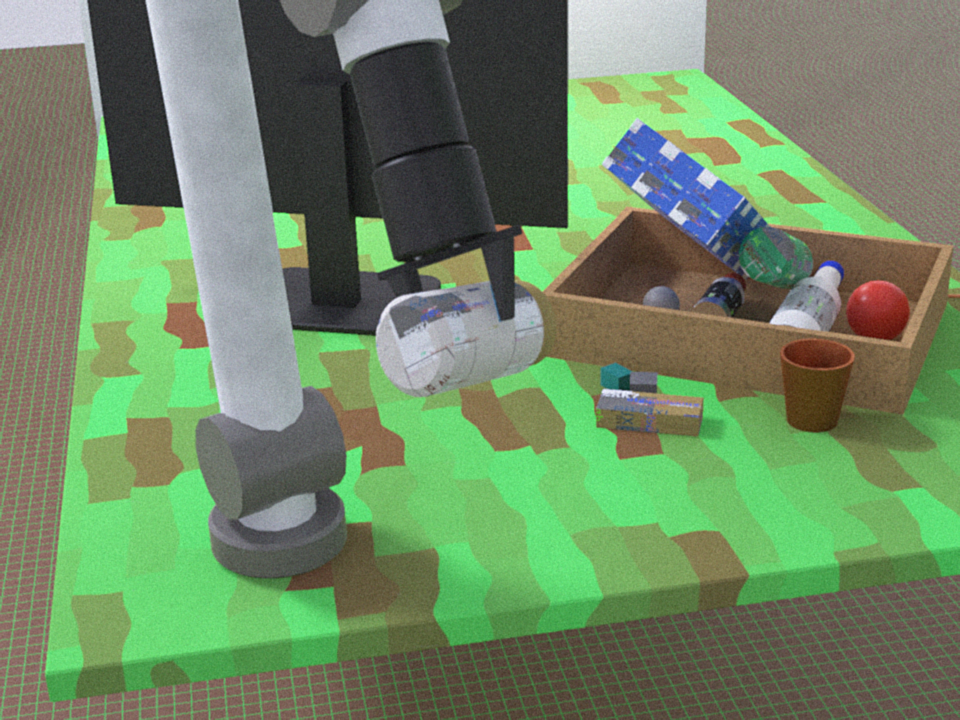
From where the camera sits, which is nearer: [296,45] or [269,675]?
[296,45]

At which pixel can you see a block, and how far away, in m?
(615, 377), 1.605 m

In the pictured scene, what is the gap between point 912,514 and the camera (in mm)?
1378

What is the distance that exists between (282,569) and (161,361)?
1.594 ft

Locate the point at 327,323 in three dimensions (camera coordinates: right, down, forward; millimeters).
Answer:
(-178, -43, 1773)

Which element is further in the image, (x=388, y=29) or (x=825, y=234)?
(x=825, y=234)

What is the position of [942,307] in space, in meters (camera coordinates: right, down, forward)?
(0.535, -0.061, 1.755)

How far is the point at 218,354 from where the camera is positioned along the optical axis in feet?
4.165

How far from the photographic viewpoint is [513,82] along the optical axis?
5.499 ft

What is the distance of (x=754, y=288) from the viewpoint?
185.0cm

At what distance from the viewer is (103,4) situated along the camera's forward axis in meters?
1.744

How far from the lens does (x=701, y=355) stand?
1.618m

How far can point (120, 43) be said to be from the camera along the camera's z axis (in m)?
1.760

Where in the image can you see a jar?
[775,257]

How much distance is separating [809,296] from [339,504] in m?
0.618

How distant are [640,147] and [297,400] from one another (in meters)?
0.574

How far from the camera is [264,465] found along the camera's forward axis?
1.271m

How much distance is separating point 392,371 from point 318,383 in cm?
71.9

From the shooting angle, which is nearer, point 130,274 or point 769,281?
point 769,281
